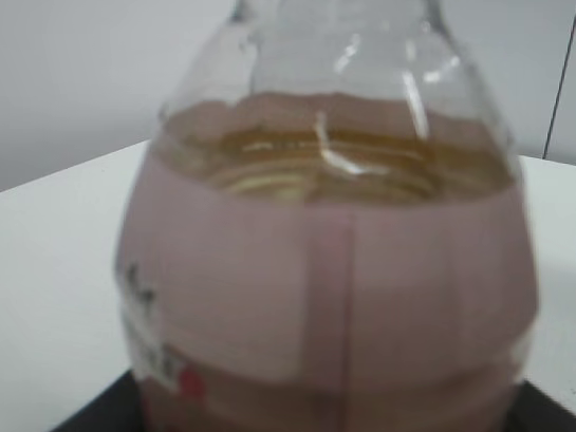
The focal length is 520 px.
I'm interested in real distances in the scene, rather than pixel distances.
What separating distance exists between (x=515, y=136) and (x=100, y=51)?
0.438 meters

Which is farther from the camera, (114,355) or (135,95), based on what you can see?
(135,95)

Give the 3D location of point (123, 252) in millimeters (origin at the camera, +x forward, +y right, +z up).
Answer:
(367, -114, -26)

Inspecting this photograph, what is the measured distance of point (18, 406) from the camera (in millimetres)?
238

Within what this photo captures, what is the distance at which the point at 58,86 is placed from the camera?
0.522 metres

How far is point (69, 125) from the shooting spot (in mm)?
543

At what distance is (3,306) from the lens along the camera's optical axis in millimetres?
303

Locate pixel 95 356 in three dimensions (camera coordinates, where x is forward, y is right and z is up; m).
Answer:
(0.266, -0.096, -0.070)

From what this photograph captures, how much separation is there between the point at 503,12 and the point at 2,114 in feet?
1.578

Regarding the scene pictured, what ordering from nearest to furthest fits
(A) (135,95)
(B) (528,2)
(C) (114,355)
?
(C) (114,355), (B) (528,2), (A) (135,95)

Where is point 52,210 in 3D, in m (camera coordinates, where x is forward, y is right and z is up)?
(0.411, -0.182, 0.004)

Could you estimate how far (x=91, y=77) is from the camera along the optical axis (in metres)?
0.544

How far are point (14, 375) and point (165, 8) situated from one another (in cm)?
44.1

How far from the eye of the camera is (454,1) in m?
0.512

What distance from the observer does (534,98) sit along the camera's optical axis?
0.509 meters

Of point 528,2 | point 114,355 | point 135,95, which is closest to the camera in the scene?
point 114,355

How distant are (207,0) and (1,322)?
446 millimetres

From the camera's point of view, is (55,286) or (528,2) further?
(528,2)

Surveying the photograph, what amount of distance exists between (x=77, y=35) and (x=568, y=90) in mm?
476

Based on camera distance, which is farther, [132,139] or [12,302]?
[132,139]

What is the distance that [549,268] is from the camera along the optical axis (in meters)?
0.334

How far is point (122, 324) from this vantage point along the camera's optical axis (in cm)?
29.1

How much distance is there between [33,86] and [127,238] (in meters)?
0.227
